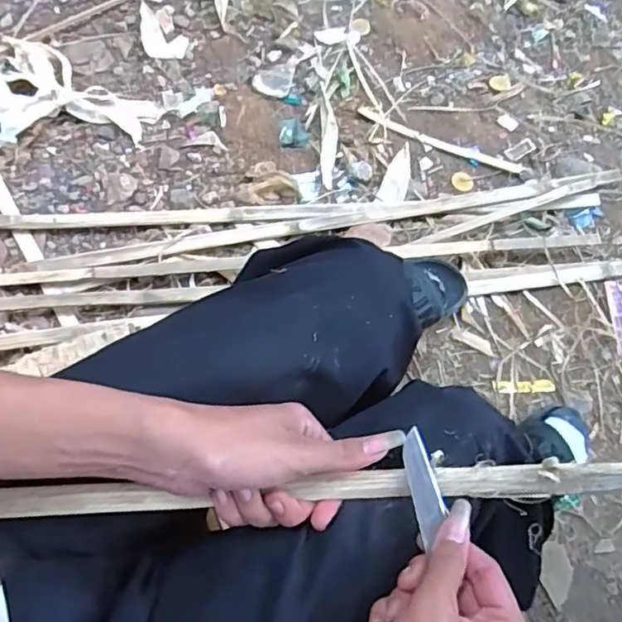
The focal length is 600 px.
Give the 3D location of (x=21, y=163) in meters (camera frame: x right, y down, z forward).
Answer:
(-0.483, -0.247, 1.007)

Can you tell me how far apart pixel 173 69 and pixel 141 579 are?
3.066 feet

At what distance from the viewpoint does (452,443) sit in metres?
0.39

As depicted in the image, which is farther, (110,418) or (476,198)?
(476,198)

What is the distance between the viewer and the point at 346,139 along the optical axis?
1027 mm

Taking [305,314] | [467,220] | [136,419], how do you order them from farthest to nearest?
[467,220]
[305,314]
[136,419]

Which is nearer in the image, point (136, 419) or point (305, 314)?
point (136, 419)

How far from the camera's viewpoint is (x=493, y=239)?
37.52 inches

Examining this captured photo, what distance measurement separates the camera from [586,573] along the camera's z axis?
790mm

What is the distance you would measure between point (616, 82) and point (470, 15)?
297 millimetres

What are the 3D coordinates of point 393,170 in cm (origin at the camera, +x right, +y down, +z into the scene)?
(13.7, -23.4, 99.3)

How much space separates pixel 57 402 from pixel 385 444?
0.19 meters

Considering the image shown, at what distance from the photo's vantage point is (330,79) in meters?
1.07

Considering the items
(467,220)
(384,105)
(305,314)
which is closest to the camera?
(305,314)

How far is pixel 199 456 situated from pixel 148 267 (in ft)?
2.08

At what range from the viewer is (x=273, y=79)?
3.510ft

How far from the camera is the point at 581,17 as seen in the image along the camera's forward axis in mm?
1133

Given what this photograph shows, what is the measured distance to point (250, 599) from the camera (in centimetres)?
34.8

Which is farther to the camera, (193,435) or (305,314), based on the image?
(305,314)

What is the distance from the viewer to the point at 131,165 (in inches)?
39.73

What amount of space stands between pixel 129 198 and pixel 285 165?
0.26m

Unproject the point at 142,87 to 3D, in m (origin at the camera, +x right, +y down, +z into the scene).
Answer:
(-0.300, -0.398, 1.069)

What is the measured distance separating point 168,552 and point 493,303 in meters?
0.67
